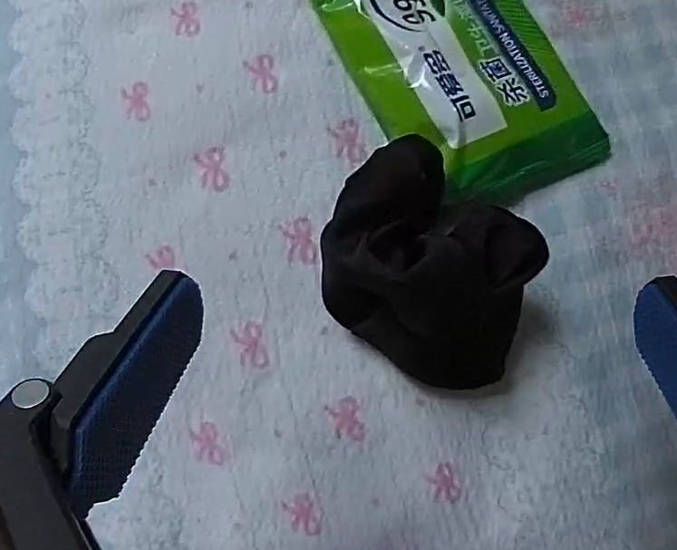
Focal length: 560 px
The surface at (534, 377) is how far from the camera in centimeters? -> 18.3 centimeters
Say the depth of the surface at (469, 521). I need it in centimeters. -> 17.9 centimeters
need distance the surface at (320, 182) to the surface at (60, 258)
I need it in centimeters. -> 10.0 centimeters
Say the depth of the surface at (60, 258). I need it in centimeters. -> 18.7 centimeters
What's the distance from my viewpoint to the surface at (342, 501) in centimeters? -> 18.1 centimeters
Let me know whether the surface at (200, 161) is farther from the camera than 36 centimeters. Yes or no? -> No
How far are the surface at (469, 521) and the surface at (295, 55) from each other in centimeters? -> 17.7 centimeters
